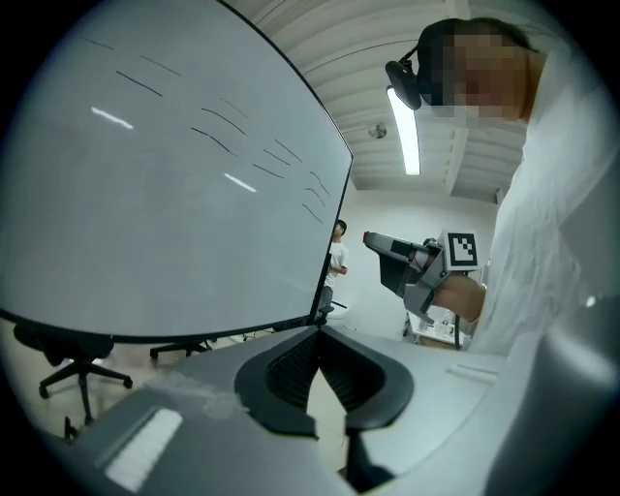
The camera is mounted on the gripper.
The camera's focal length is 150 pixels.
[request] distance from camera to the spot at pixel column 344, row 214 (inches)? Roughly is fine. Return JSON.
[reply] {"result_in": 110}
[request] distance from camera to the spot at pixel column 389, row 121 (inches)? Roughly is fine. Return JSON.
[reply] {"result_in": 52}
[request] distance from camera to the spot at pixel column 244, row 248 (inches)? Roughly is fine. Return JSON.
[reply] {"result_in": 16}
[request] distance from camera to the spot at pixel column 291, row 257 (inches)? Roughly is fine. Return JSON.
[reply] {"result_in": 22}
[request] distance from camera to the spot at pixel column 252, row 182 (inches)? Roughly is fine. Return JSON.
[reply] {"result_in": 15}
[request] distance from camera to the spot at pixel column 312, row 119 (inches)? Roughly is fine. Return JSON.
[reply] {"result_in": 20}
